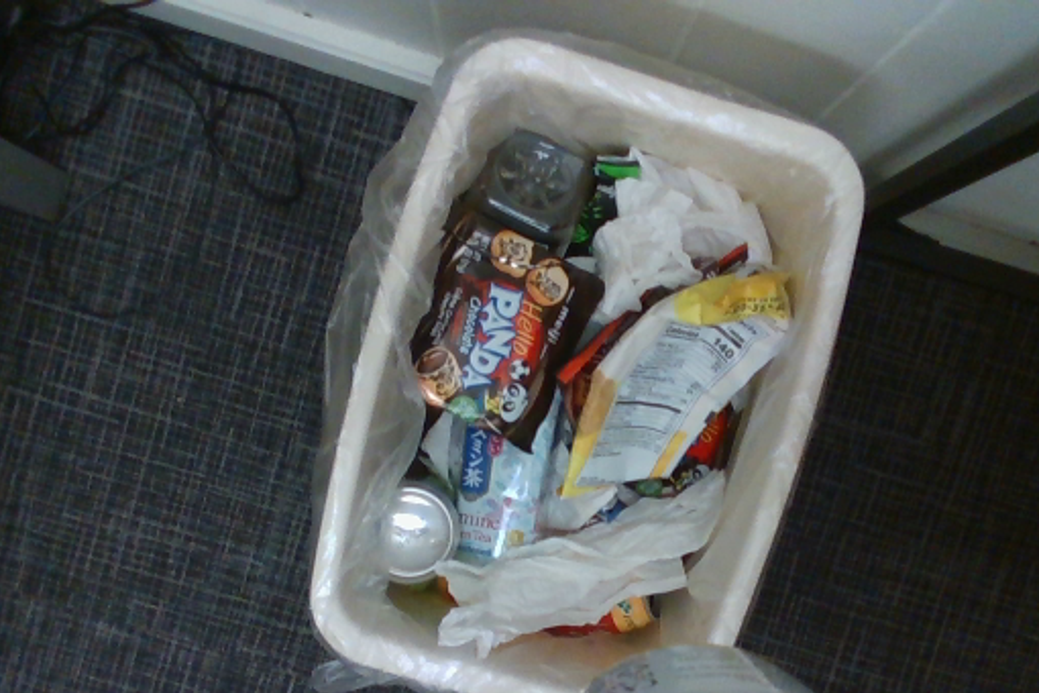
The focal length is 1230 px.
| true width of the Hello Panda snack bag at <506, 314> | 79 mm. |
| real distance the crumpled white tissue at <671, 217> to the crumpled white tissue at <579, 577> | 202 mm. |
